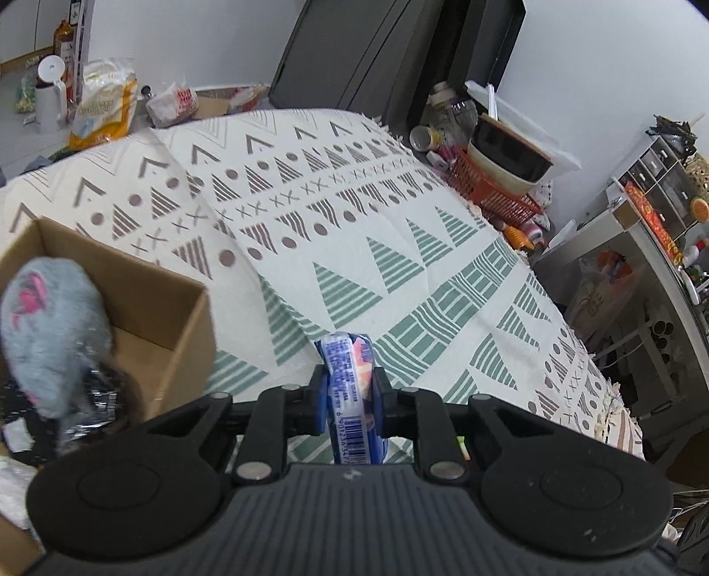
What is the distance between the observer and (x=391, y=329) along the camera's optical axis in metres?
0.326

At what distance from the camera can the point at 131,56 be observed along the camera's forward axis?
0.741 metres

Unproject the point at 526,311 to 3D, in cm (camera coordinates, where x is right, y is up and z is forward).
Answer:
(25.6, -2.4, 43.4)

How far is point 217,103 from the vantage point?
3.721ft

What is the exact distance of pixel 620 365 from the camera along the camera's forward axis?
0.789 m

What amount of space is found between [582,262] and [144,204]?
3.142 feet

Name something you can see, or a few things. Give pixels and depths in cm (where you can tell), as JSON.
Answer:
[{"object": "red wire basket", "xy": [492, 191]}, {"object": "grey-and-pink plush mouse", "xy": [49, 332]}, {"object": "open brown cardboard box", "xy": [177, 319], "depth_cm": 19.1}, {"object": "blue-and-white plastic tissue packet", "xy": [350, 390], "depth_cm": 13.4}]

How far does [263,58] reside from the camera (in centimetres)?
118.8

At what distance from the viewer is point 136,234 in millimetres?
266

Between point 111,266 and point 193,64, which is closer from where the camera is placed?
point 111,266

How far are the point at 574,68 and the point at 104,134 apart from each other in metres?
1.467

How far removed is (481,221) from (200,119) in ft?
3.816

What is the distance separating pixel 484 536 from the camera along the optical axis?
0.040m

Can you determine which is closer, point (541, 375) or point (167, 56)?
point (541, 375)

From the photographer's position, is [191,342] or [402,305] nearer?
[191,342]

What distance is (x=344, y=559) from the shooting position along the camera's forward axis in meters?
0.038

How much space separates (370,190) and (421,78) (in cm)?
39.7

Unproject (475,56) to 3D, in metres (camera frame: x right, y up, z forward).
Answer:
(0.261, 0.501, 0.523)
